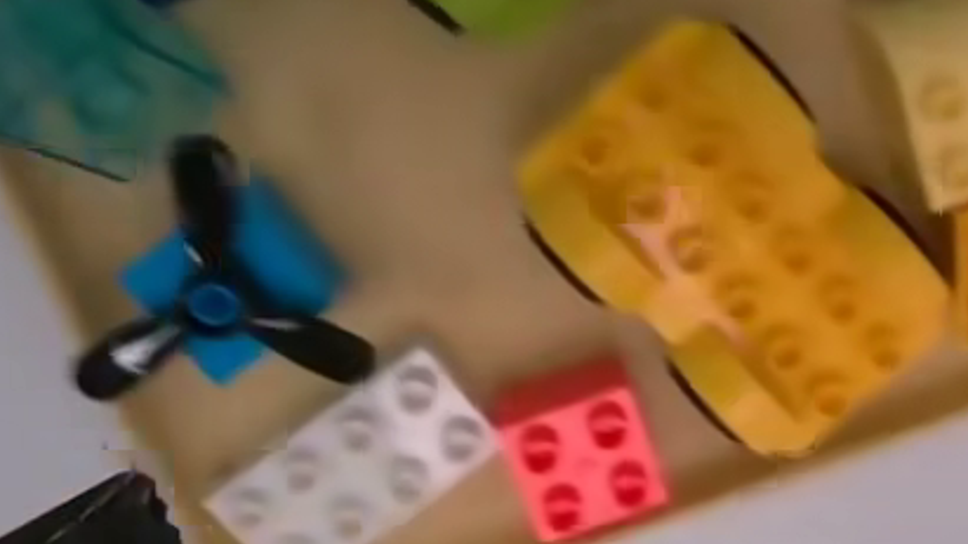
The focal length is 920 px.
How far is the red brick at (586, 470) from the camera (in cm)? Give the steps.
Physical span ≈ 3.7 cm
Opposite edges: (553, 376), (606, 527)
Span in pixels = √((606 - 553)² + (527 - 376)²) = 160 px
Distance = focal length · physical span / span in pixels = 920 · 3.7 / 160 = 21.3 cm
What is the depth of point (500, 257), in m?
0.216
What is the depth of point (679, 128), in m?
0.190
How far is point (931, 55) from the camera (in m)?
0.197
